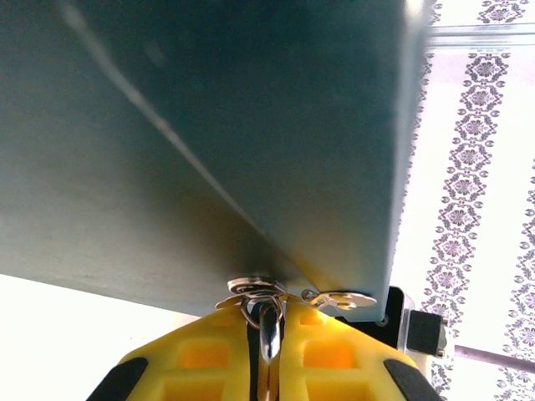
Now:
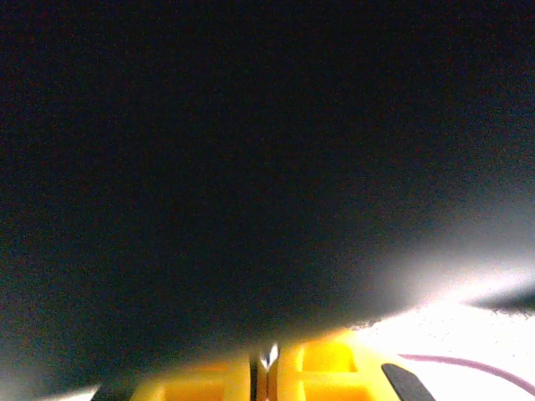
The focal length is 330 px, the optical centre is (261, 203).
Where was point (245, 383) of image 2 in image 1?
on the gripper
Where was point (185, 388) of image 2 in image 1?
on the gripper
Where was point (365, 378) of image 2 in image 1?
on the gripper
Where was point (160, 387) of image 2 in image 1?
on the gripper
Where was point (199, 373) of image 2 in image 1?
on the gripper
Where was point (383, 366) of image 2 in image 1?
on the gripper
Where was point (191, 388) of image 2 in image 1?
on the gripper
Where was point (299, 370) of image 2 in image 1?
on the gripper
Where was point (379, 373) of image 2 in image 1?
on the gripper
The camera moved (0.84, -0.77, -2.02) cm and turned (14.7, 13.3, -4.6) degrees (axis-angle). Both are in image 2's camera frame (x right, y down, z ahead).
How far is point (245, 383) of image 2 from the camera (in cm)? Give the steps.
Same point in image 1: it moves with the camera, so can't triangulate
Depth by eye ≈ 5.6 cm
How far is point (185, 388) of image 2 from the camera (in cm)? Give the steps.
Same point in image 1: it moves with the camera, so can't triangulate
Depth by eye ≈ 5.9 cm
